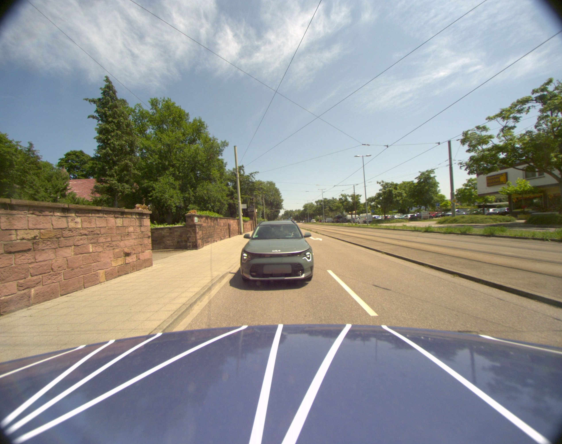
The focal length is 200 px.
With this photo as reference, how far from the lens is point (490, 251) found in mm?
7978

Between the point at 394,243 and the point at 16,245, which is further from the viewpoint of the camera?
the point at 394,243

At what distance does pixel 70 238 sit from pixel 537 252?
1436 centimetres

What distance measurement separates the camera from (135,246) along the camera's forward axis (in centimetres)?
644

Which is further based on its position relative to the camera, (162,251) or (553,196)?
(553,196)

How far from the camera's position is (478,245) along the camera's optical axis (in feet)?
31.3

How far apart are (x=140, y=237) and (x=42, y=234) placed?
9.08 feet

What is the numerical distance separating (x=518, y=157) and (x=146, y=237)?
90.9ft

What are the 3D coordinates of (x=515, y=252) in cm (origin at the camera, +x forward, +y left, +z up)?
(764, -890, -114)

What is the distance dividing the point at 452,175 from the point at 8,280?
3496 centimetres

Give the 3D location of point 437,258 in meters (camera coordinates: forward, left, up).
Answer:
(7.40, -5.76, -1.35)

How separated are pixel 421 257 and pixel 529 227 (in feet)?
54.2

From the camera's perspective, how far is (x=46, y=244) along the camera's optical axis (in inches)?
156

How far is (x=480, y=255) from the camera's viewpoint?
7445mm

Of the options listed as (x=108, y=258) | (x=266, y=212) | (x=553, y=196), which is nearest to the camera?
(x=108, y=258)

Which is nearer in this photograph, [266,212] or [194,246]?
[194,246]

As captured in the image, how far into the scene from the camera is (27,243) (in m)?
3.70

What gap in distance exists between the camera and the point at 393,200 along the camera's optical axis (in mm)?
41237

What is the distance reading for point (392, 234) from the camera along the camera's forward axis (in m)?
16.8

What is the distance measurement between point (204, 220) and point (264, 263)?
9949 mm

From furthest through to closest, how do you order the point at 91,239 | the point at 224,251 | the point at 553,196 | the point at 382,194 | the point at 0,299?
1. the point at 382,194
2. the point at 553,196
3. the point at 224,251
4. the point at 91,239
5. the point at 0,299

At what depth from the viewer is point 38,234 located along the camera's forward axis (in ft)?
12.7

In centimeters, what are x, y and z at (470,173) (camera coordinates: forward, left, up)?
(2034, -1904, 488)
